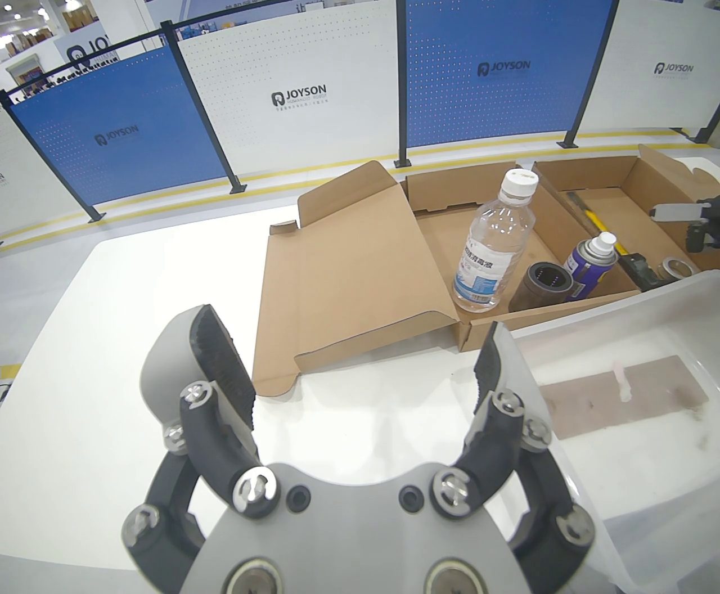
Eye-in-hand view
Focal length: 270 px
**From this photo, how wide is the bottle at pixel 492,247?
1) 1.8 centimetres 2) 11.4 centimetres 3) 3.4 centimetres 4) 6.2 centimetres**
4) 6.2 centimetres

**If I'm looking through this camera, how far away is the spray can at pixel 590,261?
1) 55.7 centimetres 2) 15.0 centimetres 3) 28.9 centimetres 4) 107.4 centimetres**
3) 28.9 centimetres

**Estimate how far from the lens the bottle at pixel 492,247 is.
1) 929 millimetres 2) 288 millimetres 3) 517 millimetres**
2) 288 millimetres

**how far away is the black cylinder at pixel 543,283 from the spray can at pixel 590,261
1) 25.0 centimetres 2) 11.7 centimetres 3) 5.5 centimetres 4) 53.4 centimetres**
3) 5.5 centimetres

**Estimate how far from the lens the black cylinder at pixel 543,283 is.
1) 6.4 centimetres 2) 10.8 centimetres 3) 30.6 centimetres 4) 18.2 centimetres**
3) 30.6 centimetres

